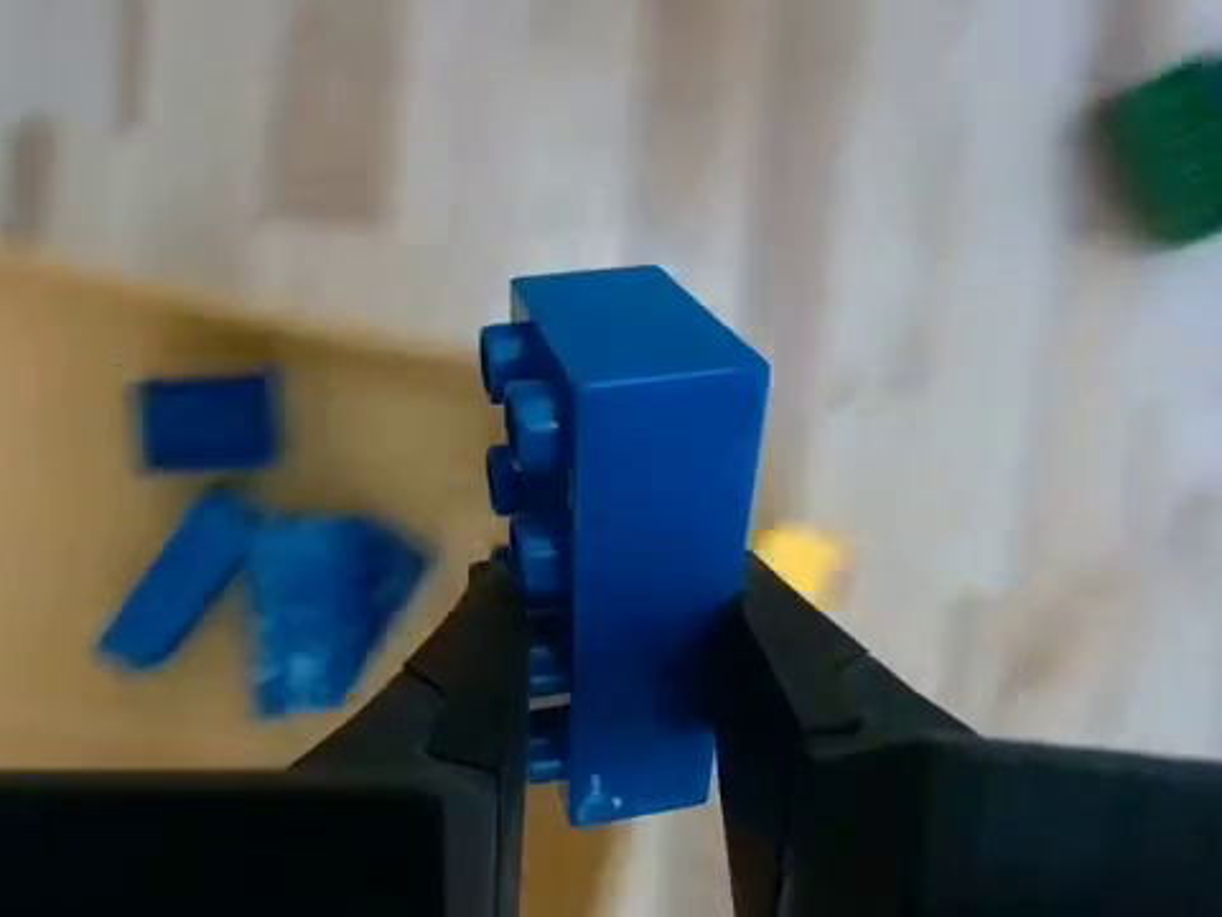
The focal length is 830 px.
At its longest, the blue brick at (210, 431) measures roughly 4.3 cm.
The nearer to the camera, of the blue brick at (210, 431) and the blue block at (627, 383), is the blue block.
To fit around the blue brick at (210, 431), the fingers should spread 3.1 cm.
